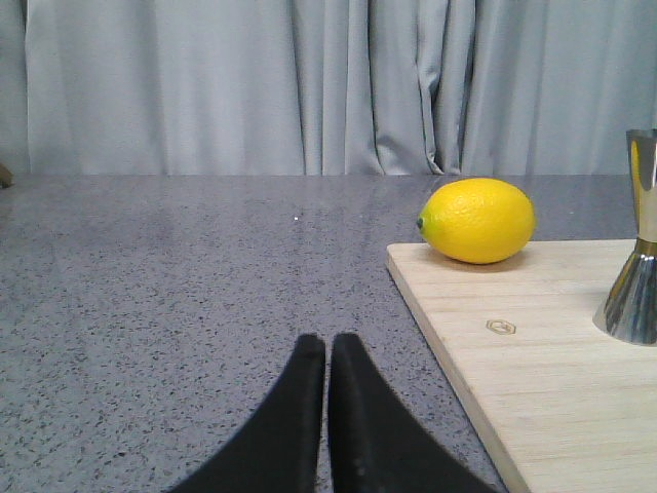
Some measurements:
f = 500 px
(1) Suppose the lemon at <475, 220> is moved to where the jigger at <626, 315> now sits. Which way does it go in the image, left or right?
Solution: right
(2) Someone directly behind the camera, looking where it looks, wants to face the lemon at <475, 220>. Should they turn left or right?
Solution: right
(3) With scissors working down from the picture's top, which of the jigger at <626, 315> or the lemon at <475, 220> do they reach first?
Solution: the lemon
